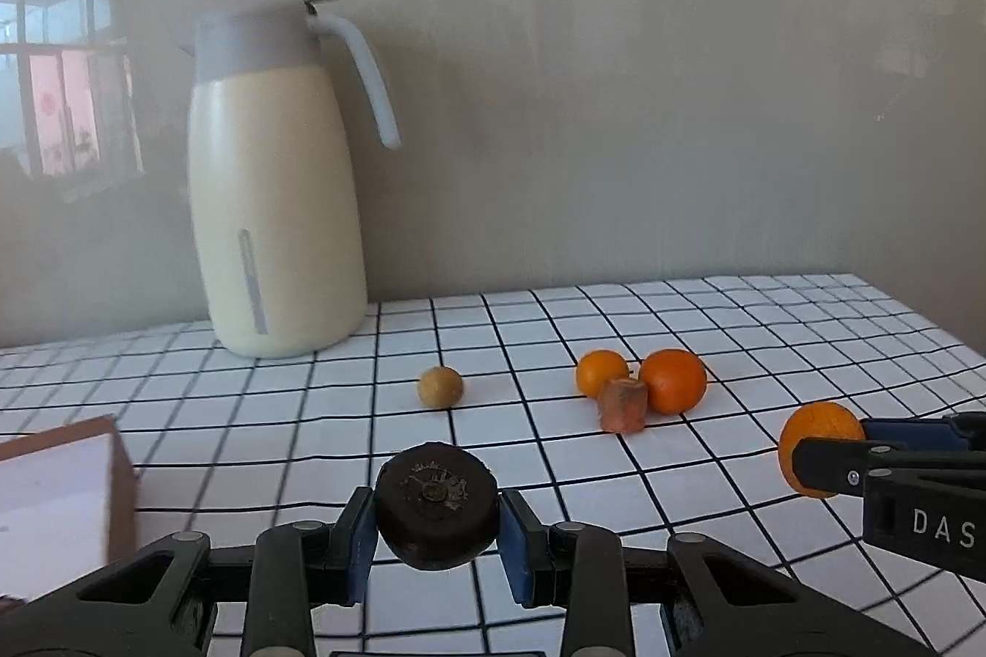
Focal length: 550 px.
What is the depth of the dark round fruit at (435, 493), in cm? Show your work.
Actual size ≈ 3.3 cm
Endpoints: (433, 442), (439, 569)
Apparent size = √((439 - 433)² + (569 - 442)²) = 127 px
Distance from the camera = focal length × actual size / apparent size = 550 × 3.3 / 127 = 14.3 cm
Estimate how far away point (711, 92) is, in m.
0.450
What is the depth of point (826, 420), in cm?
17.5
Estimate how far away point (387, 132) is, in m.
0.373
